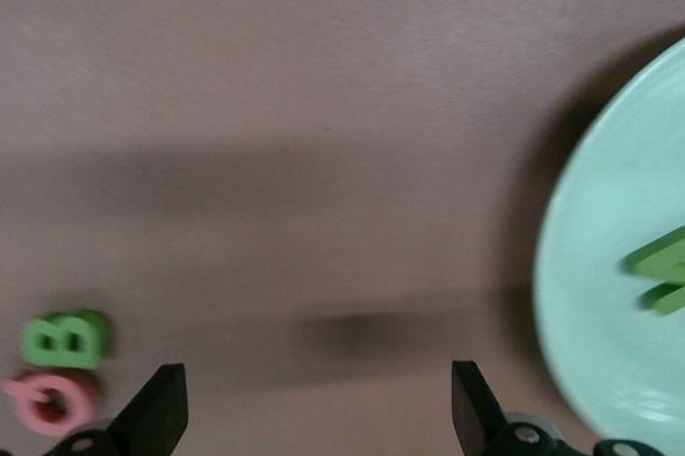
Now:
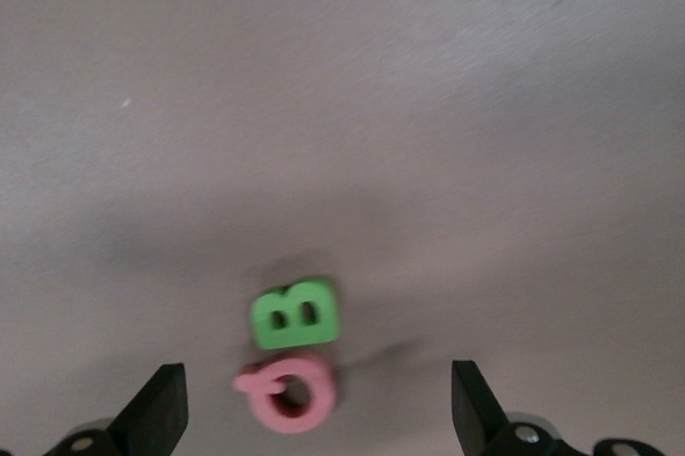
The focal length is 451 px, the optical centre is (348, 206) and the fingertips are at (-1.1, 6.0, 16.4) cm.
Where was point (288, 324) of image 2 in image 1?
[54, 347]
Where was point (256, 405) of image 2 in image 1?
[18, 407]
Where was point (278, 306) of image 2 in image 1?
[47, 331]
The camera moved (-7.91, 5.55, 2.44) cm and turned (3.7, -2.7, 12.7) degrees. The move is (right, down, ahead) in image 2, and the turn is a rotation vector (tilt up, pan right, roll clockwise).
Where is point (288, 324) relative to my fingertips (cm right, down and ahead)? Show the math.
In image 1: (54, 347)
Lens distortion: small
With the camera's turn undone = (54, 347) rotated by (-3.7, 2.7, -12.7) degrees = (117, 435)
Disparity in x = 117 - 288 = -171 px
Pixels from centre = 117 - 348 = -231 px
Depth = (focal length * move right - pixels from centre * move ahead) / disparity = (451 * (-7.91) - (-231) * 2.44) / (-171) = (-3567.41 - (-563.64)) / (-171) = -3003.77 / (-171) = 17.6 cm
Right of the camera = (x - centre x) * depth / focal length = (288 - 348) * 17.6 / 451 = -2.3 cm
Down from the camera = (y - centre y) * depth / focal length = (324 - 206) * 17.6 / 451 = 4.6 cm
From the fingertips = (right, down, depth) - fingertips = (-2.3, 4.6, 17.6) - (-1.1, 6.0, 16.4) = (-1.2, -1.4, 1.2) cm
Is that point where the fingertips would close? maybe
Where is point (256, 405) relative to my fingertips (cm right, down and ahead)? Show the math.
In image 1: (18, 407)
Lens distortion: small
With the camera's turn undone = (18, 407) rotated by (-3.7, 2.7, -12.7) degrees = (93, 503)
Disparity in x = 93 - 256 = -163 px
Pixels from centre = 93 - 348 = -255 px
Depth = (focal length * move right - pixels from centre * move ahead) / disparity = (451 * (-7.91) - (-255) * 2.44) / (-163) = (-3567.41 - (-622.2)) / (-163) = -2945.21 / (-163) = 18.1 cm
Right of the camera = (x - centre x) * depth / focal length = (256 - 348) * 18.1 / 451 = -3.7 cm
Down from the camera = (y - centre y) * depth / focal length = (405 - 206) * 18.1 / 451 = 8.0 cm
From the fingertips = (right, down, depth) - fingertips = (-3.7, 8.0, 18.1) - (-1.1, 6.0, 16.4) = (-2.6, 2.0, 1.7) cm
Is that point where the fingertips would close? no
